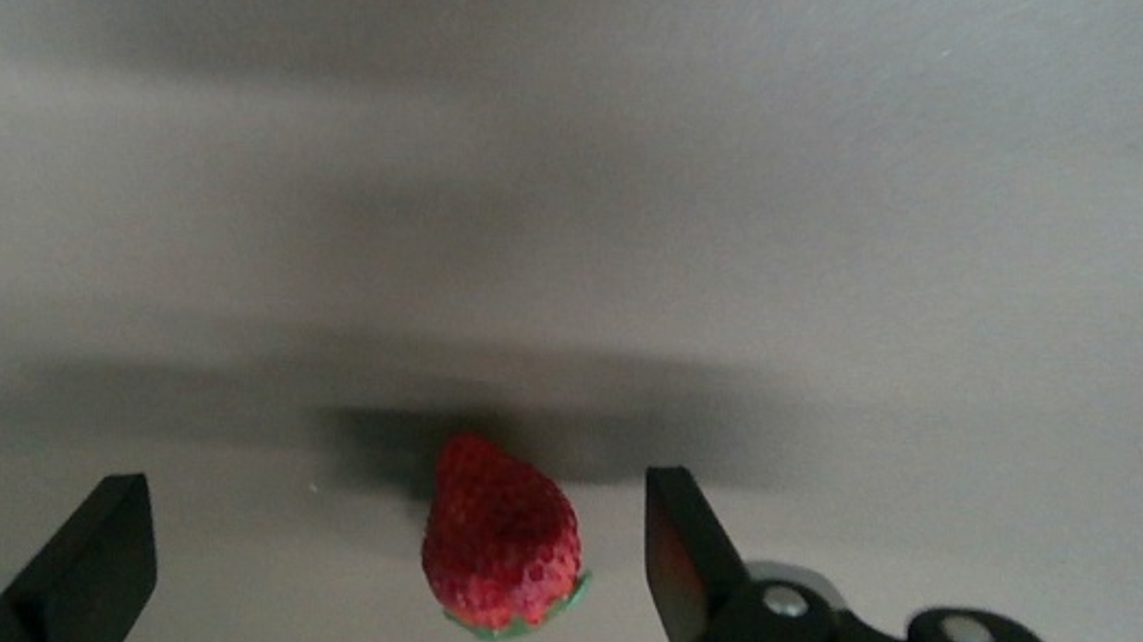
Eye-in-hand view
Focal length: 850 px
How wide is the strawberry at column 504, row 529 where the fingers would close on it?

3 cm

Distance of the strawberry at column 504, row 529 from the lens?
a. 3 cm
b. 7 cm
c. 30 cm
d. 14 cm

d.

